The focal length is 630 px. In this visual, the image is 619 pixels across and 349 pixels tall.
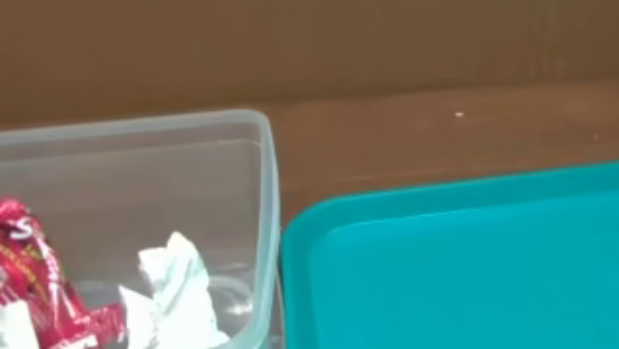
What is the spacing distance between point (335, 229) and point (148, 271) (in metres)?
0.142

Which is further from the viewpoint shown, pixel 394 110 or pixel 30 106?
pixel 30 106

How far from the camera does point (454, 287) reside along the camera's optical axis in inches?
14.21

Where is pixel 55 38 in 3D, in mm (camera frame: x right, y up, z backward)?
(-240, 129, -614)

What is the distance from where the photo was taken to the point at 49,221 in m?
0.366

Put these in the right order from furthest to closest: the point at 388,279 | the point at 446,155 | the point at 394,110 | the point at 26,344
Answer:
1. the point at 394,110
2. the point at 446,155
3. the point at 388,279
4. the point at 26,344

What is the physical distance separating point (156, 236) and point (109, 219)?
28 mm

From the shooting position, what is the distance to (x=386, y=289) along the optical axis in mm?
364

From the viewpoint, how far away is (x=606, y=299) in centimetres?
33.9

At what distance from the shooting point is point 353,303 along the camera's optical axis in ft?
1.167

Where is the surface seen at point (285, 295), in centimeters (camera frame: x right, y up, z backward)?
(-1.3, -6.7, -34.9)

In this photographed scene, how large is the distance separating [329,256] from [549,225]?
0.145m

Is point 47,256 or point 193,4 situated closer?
point 47,256

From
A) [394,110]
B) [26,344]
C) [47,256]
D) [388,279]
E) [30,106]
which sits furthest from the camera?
[30,106]

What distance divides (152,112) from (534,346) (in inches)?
17.90

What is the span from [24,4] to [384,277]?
439 mm

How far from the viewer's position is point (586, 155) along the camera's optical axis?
0.481m

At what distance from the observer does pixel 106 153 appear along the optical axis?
0.348 m

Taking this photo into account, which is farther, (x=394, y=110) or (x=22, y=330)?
(x=394, y=110)

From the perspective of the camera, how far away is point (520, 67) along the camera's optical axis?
0.611 metres

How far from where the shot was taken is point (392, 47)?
60.5 centimetres

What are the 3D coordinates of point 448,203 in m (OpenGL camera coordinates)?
(0.095, -0.020, -0.426)

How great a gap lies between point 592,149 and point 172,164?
13.02 inches
